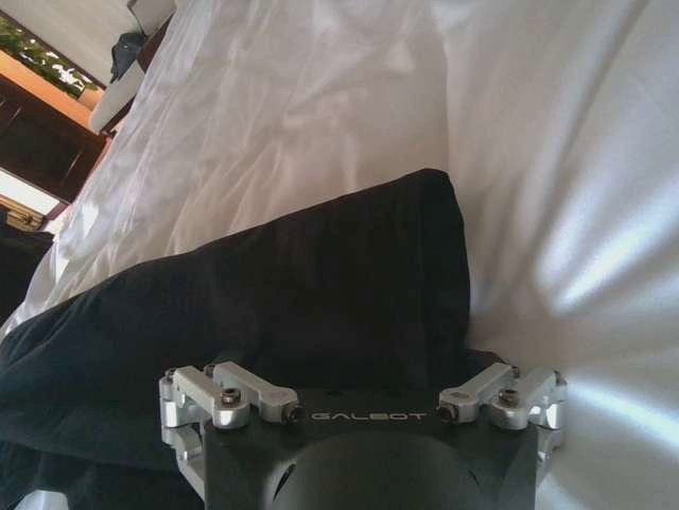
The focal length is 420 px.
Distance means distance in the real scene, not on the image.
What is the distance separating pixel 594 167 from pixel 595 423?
94 mm

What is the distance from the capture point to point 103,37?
11.780 ft

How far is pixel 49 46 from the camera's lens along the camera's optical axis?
3704 millimetres

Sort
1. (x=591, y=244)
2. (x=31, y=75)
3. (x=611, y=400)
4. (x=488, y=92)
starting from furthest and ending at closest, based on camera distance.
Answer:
(x=31, y=75)
(x=488, y=92)
(x=591, y=244)
(x=611, y=400)

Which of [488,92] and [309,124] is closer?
[488,92]

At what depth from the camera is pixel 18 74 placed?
422.0cm

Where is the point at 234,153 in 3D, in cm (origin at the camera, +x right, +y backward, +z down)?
(-9.7, -40.8, -10.3)

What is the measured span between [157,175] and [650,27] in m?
0.481

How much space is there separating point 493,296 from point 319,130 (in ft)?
0.693

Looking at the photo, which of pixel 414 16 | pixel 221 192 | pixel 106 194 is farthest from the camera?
pixel 106 194

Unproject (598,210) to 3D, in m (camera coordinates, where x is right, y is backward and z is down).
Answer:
(0.097, -0.151, -0.018)

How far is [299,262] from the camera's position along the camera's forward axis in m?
0.216

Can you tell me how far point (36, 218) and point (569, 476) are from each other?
213.92 inches

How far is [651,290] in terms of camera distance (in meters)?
0.131

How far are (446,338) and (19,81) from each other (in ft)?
18.048

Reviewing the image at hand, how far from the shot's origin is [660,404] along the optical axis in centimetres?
12.0

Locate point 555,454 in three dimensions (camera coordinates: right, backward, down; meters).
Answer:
(0.071, -0.132, 0.062)

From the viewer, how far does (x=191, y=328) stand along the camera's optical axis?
259 mm

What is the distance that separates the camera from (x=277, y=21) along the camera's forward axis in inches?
18.82

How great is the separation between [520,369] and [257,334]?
12.6cm

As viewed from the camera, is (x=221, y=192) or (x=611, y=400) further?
(x=221, y=192)

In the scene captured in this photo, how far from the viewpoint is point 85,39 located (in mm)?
3624

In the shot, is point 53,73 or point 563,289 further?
point 53,73
